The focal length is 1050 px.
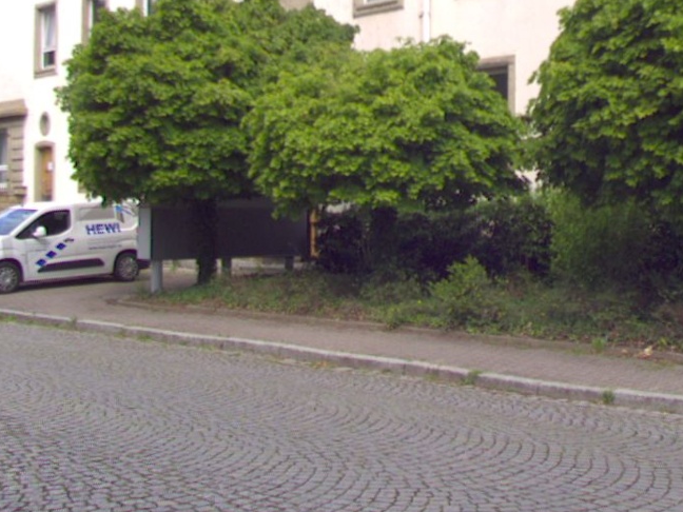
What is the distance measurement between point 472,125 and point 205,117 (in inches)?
178

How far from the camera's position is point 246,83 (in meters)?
17.4

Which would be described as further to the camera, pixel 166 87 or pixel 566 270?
pixel 166 87

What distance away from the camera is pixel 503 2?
1918cm

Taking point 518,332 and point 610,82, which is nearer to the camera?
point 610,82

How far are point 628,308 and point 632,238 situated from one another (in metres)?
2.50

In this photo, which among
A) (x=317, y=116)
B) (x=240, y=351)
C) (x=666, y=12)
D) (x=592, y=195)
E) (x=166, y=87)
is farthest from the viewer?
(x=166, y=87)

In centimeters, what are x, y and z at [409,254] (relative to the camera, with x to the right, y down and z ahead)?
(126, -3, 1915)

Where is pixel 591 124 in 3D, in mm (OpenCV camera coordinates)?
(2567, -1305, 10532)

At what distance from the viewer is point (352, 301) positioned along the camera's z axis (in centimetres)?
1567

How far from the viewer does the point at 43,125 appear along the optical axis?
32995mm

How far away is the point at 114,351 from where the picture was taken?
13.6m

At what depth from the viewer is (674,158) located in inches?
399

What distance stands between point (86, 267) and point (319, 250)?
508cm

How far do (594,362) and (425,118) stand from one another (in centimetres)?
422

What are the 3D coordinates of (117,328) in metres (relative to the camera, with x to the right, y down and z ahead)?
(-3.30, 1.02, 16.15)

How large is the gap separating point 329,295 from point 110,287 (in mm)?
8892

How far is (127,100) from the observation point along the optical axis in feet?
55.5

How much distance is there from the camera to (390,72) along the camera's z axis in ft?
46.6

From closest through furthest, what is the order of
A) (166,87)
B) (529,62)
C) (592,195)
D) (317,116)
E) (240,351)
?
(592,195) < (240,351) < (317,116) < (166,87) < (529,62)

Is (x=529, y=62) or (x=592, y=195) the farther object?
(x=529, y=62)

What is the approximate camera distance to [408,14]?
69.1 feet

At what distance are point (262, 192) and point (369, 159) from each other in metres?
3.82
